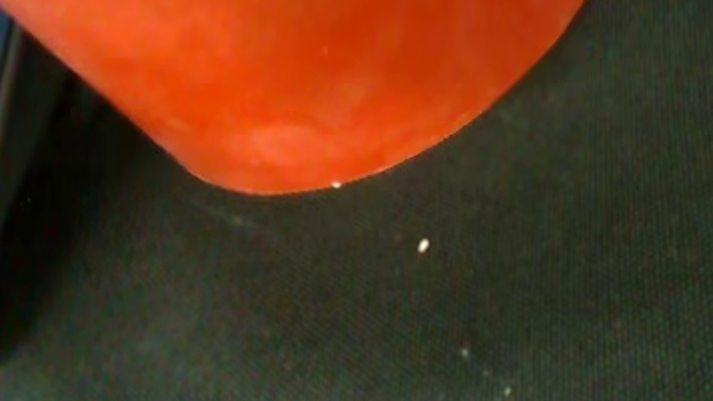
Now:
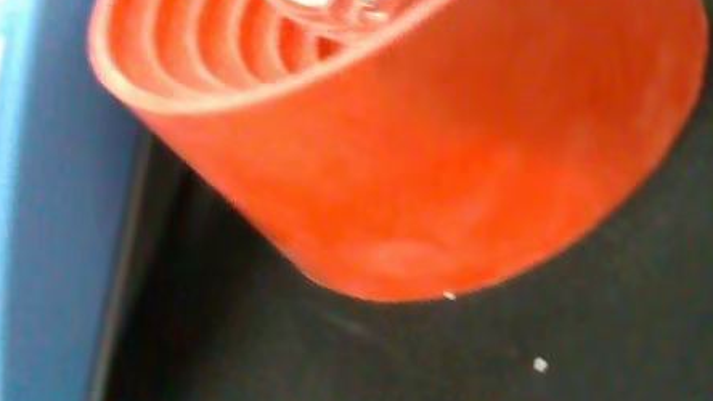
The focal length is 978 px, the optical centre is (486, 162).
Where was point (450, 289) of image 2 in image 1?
[337, 178]
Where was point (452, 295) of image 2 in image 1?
[339, 185]
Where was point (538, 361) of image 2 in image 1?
[423, 243]
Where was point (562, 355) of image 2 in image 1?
[446, 236]
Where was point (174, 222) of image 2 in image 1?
[56, 121]
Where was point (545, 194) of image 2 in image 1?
[431, 69]
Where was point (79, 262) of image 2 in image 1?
out of view
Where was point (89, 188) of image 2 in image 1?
out of view
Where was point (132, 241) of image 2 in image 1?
out of view
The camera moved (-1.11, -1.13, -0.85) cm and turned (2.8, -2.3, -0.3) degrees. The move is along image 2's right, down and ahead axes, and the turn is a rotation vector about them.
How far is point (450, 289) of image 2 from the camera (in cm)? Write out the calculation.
Same point in image 1: (337, 178)
Lens distortion: small
Corrected for the turn = (337, 178) rotated by (-2.8, 2.3, 0.3) degrees = (376, 225)
Parallax in x = 376 - 450 = -74 px
Pixels from centre = 376 - 486 = -110 px
Depth = (focal length · move right - pixels from centre · move ahead) / parallax = (978 · (-1.11) - (-110) · (-0.85)) / (-74) = (-1085.58 - 93.5) / (-74) = -1179.08 / (-74) = 15.9 cm
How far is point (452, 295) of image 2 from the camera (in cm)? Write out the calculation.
Same point in image 1: (339, 185)
Lens distortion: small
Corrected for the turn = (339, 185) rotated by (-2.8, 2.3, 0.3) degrees = (378, 232)
Parallax in x = 378 - 452 = -74 px
Pixels from centre = 378 - 486 = -108 px
Depth = (focal length · move right - pixels from centre · move ahead) / parallax = (978 · (-1.11) - (-108) · (-0.85)) / (-74) = (-1085.58 - 91.8) / (-74) = -1177.38 / (-74) = 15.9 cm
